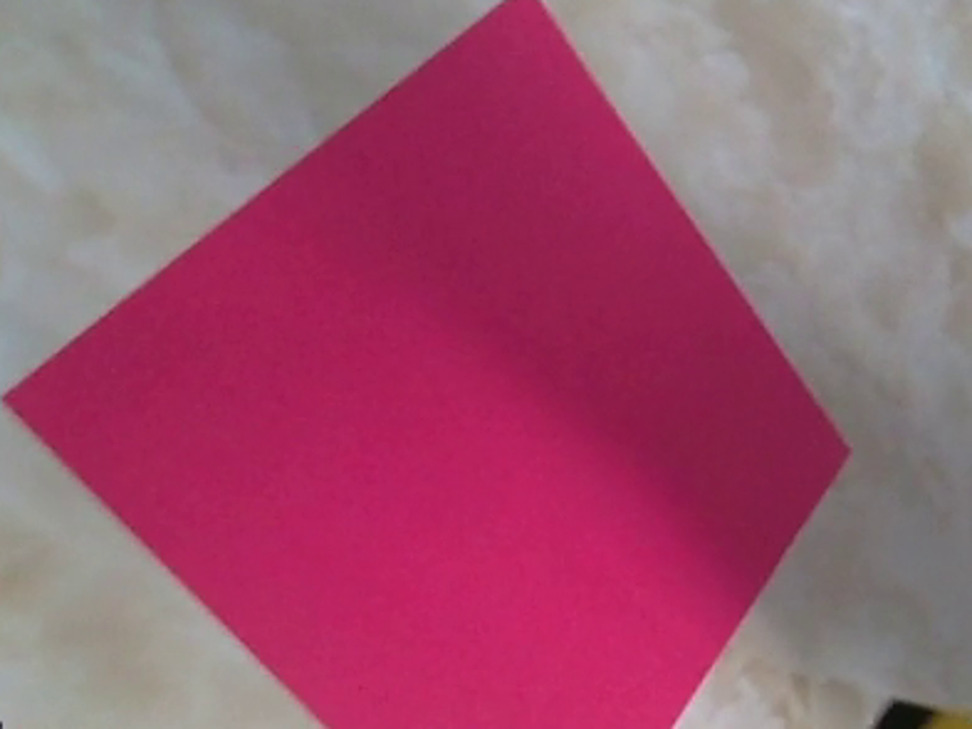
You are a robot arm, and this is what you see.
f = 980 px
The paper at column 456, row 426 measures 189 millimetres across.
